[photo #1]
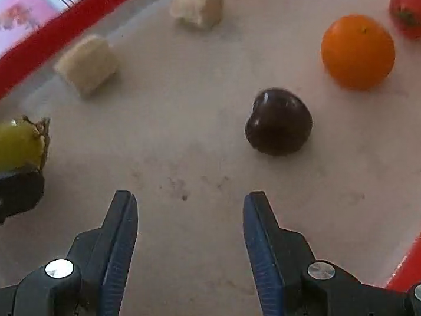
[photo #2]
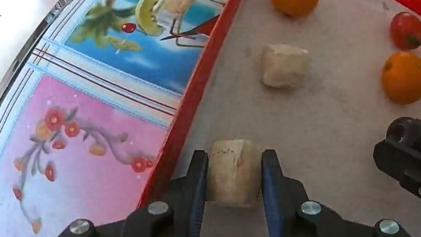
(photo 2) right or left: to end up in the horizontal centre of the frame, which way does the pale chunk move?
left
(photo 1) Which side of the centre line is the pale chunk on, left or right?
left
